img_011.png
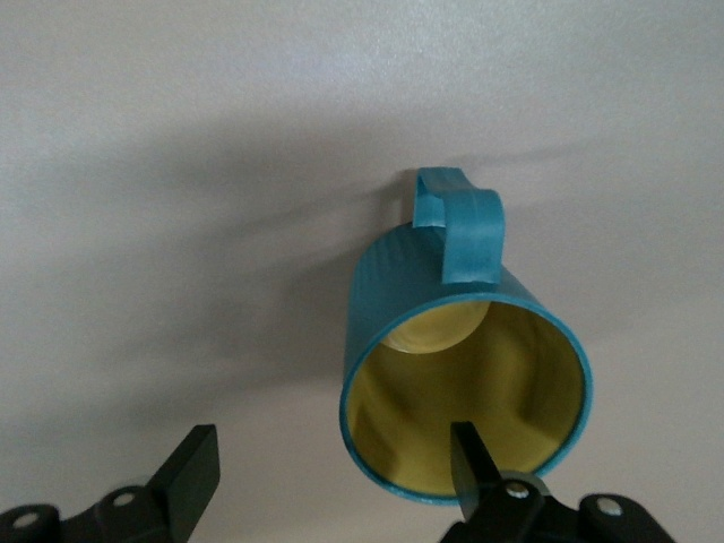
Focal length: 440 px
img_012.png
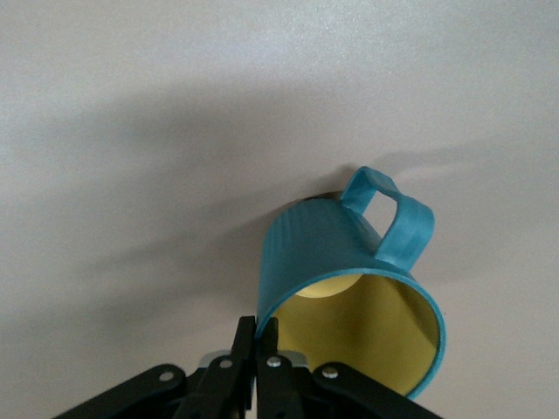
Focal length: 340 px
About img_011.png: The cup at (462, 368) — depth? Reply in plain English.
The z-distance from the camera to the cup at (462, 368) is 21.7 centimeters.

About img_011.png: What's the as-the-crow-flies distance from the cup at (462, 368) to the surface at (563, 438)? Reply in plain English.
A string stretched from the cup at (462, 368) to the surface at (563, 438) would measure 7.2 centimeters.

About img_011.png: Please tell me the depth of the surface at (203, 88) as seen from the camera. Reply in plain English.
The camera is separated from the surface at (203, 88) by 18.8 centimeters.

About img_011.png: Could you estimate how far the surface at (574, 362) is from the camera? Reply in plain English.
Measured from the camera, the surface at (574, 362) is 14.4 centimeters away.

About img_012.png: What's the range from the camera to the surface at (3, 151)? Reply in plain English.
The depth of the surface at (3, 151) is 20.4 centimeters.

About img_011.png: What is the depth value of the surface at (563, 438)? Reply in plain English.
The image puts the surface at (563, 438) at a depth of 14.8 centimeters.

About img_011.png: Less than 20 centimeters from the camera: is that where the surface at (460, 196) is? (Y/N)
Y

